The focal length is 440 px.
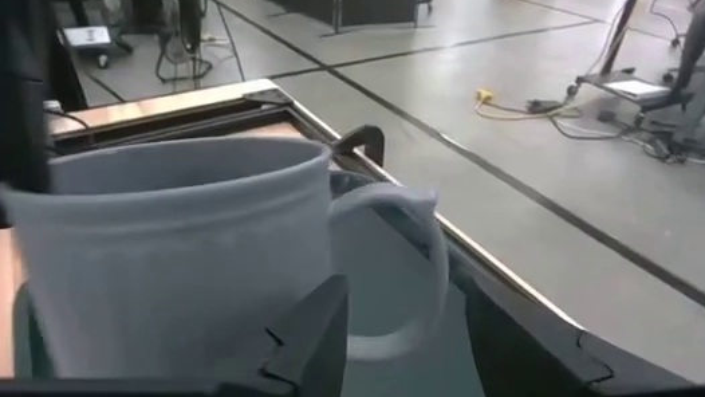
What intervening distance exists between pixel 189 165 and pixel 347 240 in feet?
1.02

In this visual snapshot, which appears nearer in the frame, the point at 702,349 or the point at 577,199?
the point at 702,349

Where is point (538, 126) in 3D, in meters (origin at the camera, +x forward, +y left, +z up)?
(2.587, -1.109, 0.427)

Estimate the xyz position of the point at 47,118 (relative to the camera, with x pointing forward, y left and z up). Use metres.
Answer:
(0.116, 0.079, 0.021)

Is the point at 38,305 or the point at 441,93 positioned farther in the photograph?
the point at 441,93

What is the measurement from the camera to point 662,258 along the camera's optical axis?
1.67 metres

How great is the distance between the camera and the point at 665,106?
8.550 ft

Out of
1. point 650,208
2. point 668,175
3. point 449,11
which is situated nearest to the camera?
point 650,208

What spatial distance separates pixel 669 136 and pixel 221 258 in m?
2.99

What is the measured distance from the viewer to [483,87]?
3044mm

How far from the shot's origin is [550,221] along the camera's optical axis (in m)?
1.85

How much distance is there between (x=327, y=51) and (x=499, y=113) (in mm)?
1553

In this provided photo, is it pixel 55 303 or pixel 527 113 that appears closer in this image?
pixel 55 303

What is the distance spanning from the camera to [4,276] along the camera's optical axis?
40.6 centimetres

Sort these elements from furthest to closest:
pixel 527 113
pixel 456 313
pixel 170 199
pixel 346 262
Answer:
pixel 527 113, pixel 346 262, pixel 456 313, pixel 170 199

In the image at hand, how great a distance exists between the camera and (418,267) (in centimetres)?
41.7

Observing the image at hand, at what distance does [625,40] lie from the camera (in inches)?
141.83

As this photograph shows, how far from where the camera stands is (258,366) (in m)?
0.06

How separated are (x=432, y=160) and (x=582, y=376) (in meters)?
2.24

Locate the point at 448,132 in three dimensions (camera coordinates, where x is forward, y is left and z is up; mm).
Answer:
(2494, -548, 376)

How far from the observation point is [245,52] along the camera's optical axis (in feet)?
11.53

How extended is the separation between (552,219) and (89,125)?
1.77 meters

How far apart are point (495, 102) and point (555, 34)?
1911 millimetres
